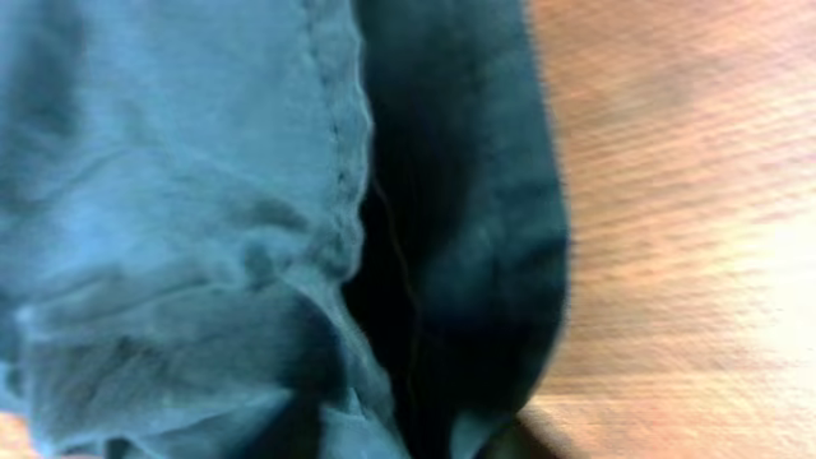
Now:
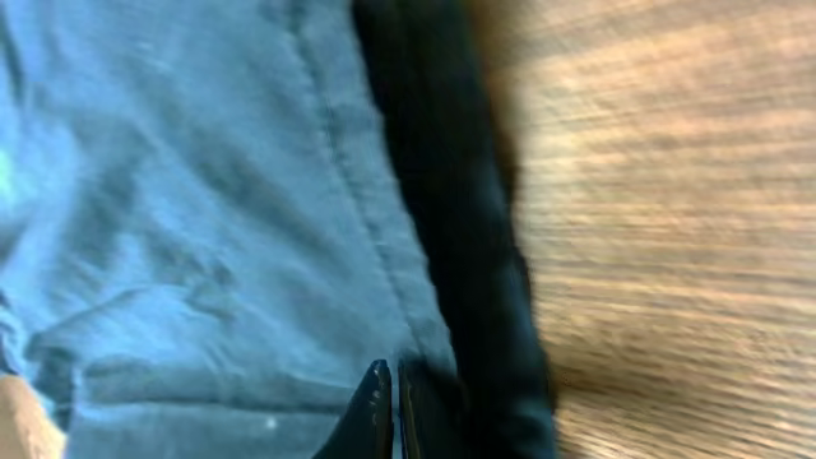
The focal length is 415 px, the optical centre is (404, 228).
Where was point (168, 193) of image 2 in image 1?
out of view
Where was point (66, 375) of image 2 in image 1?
out of view
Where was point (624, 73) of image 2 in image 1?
out of view
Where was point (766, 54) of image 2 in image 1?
out of view
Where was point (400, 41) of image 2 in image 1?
out of view
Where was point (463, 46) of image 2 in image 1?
out of view
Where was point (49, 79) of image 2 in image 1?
out of view
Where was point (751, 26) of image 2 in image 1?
out of view
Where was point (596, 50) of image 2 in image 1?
out of view
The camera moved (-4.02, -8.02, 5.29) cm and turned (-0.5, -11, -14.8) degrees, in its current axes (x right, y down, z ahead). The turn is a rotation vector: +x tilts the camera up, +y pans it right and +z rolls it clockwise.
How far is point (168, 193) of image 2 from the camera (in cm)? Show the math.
In image 1: out of view, so can't triangulate
Depth by eye ≈ 14.6 cm
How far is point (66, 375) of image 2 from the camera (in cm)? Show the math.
In image 1: out of view, so can't triangulate
Depth by eye ≈ 23.6 cm
